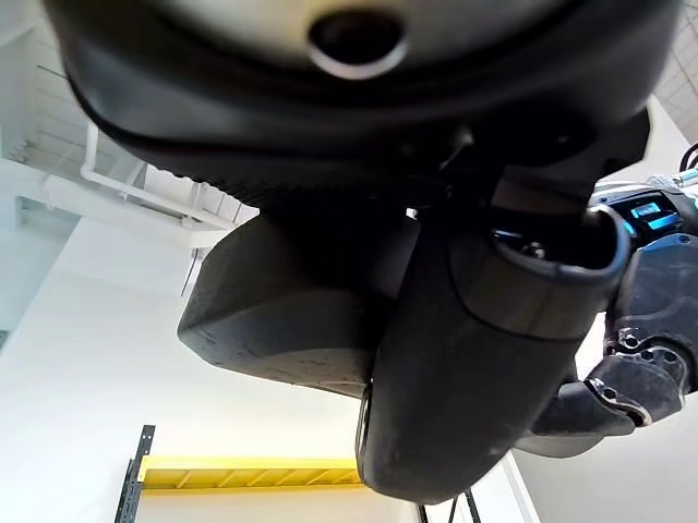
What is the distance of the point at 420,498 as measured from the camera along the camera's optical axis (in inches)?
4.03

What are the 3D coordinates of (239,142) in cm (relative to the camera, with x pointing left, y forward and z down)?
(2.3, 6.1, -2.4)

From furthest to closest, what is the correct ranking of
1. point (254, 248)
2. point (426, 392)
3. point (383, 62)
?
point (254, 248)
point (426, 392)
point (383, 62)

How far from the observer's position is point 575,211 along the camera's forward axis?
2.80 inches

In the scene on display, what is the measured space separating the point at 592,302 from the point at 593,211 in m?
0.023

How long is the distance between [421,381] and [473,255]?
1.31 inches

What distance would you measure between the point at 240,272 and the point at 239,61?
7.2cm

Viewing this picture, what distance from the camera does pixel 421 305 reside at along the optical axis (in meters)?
0.077

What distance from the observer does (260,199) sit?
3.90 inches

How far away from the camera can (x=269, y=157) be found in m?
0.063

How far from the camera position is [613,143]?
0.063 meters

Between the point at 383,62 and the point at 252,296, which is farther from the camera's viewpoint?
the point at 252,296

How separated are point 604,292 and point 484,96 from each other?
0.046m

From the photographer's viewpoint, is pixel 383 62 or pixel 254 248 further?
pixel 254 248

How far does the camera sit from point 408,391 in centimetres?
8.3

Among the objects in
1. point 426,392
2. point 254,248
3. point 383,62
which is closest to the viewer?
point 383,62

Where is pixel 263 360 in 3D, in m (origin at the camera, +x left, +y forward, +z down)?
(0.036, 0.116, 0.030)

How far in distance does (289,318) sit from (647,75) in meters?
0.097

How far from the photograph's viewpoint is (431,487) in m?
0.096

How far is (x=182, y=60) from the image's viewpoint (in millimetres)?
51

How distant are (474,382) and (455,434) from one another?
1.8 centimetres

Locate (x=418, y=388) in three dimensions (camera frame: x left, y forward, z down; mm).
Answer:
(-13, 81, 28)

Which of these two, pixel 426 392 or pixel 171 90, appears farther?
pixel 426 392
